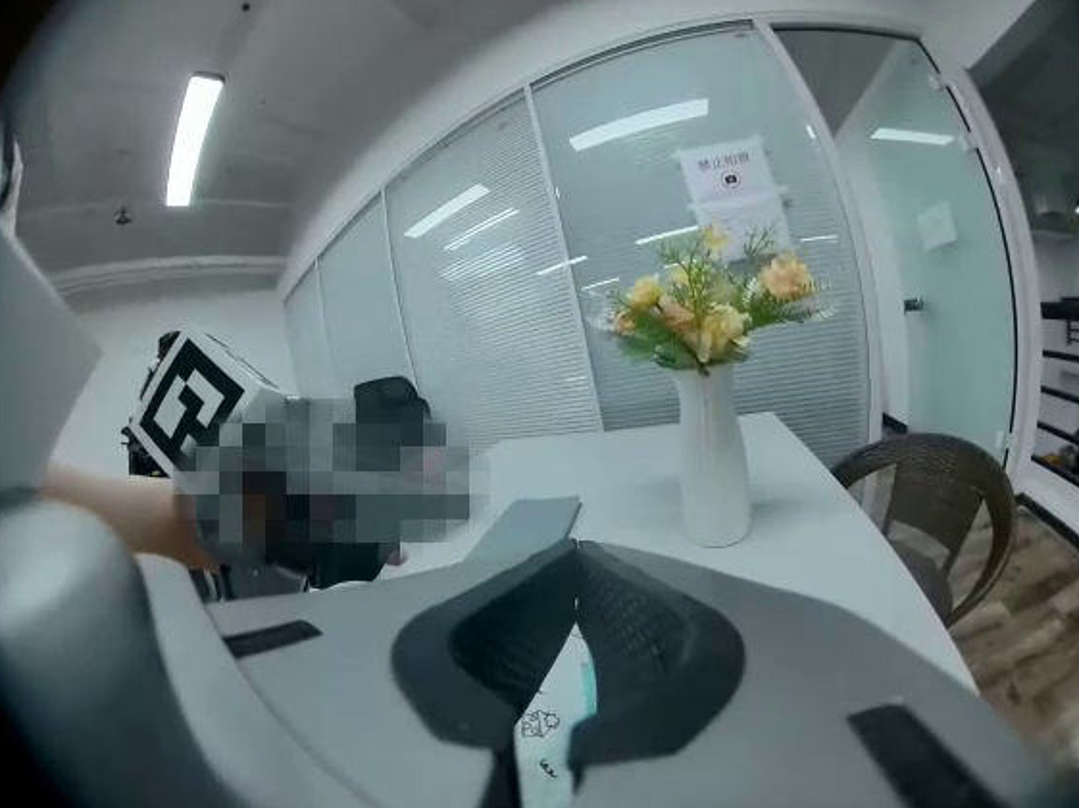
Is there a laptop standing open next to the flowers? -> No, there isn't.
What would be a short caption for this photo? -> Gripper's view of an office table
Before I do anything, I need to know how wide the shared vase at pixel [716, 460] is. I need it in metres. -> 0.076 m
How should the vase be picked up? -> Grip its body gently and keep it upright so it doesn't tip over.
